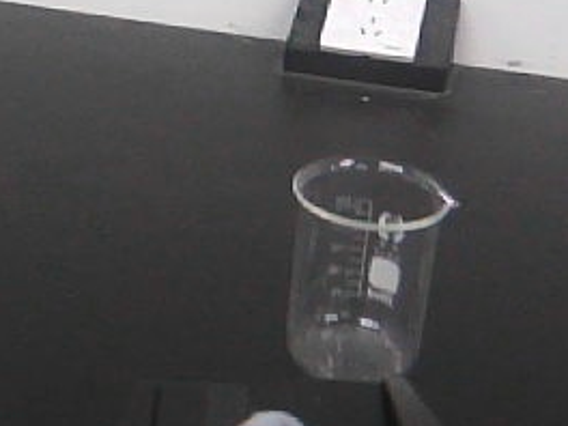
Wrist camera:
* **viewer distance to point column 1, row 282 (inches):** 23.5
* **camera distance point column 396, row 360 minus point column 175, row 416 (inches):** 16.6
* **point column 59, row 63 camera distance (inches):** 37.0
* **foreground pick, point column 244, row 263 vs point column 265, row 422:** point column 265, row 422
